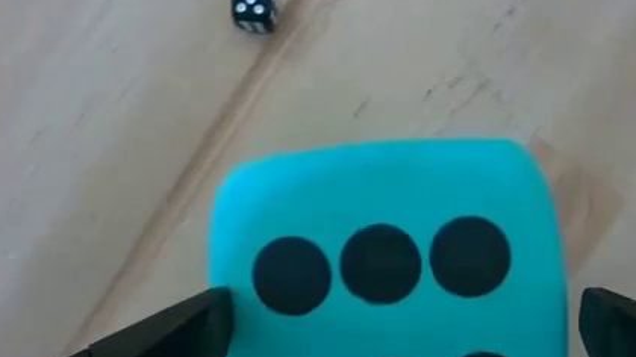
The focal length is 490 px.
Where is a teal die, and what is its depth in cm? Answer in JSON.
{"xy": [385, 245], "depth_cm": 10.4}
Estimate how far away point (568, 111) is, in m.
0.18
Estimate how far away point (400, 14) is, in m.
0.18
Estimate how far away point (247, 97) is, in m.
0.18
